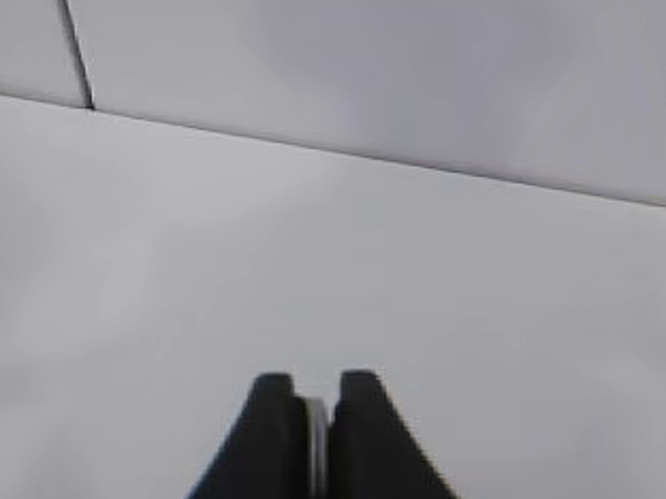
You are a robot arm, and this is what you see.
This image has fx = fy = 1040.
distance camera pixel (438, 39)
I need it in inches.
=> 13.4 inches
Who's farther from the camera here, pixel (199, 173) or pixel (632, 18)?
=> Pixel (199, 173)
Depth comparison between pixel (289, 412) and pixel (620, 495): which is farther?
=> Pixel (620, 495)
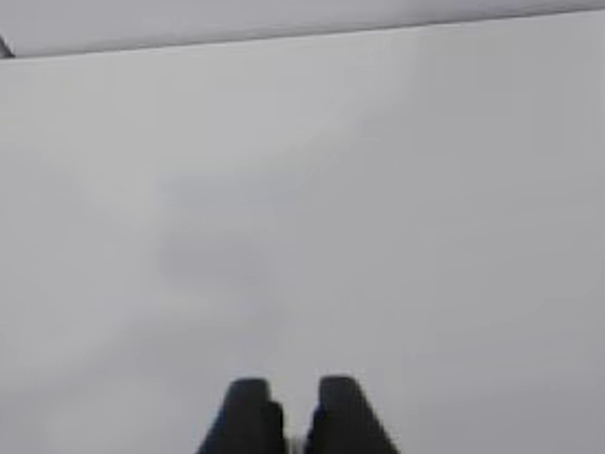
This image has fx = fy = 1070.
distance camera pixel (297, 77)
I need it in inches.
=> 13.3 inches
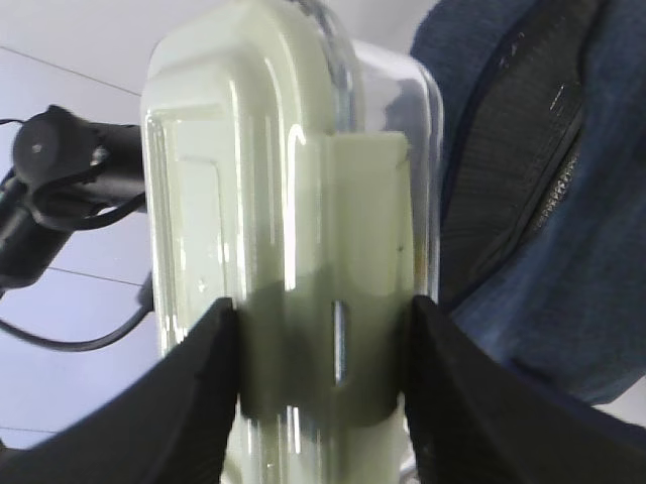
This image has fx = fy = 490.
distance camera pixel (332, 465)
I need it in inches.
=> 3.7 inches
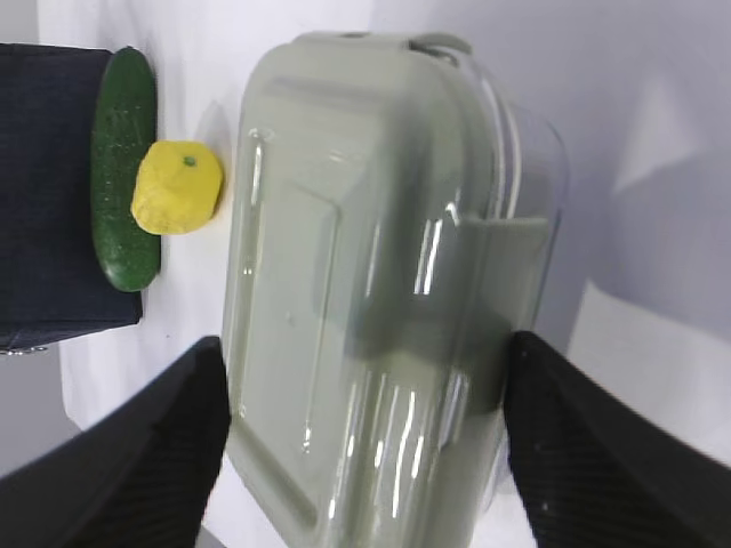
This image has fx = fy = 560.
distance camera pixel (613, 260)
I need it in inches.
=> 5.5 inches
